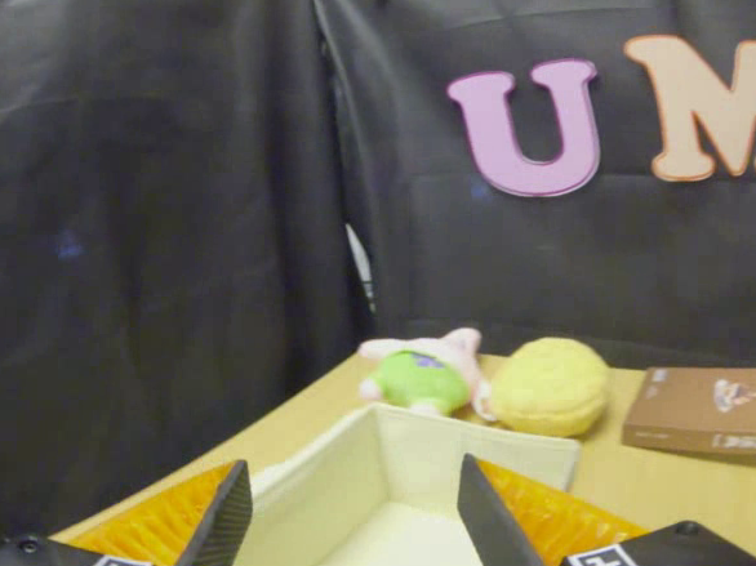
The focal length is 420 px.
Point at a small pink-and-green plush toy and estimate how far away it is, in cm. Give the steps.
Position in the image: (430, 378)
Edge pixels: (374, 372), (481, 372)
Span in pixels = 481 − 374 = 107 px
Physical span ≈ 15.9 cm
Depth = focal length × physical span / span in pixels = 420 × 15.9 / 107 = 62.4 cm
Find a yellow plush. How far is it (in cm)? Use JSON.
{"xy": [550, 380], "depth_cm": 48.2}
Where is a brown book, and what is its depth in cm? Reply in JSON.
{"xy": [711, 410], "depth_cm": 37.4}
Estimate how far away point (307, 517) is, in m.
0.322
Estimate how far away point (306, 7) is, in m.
0.841
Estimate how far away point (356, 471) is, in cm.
37.0
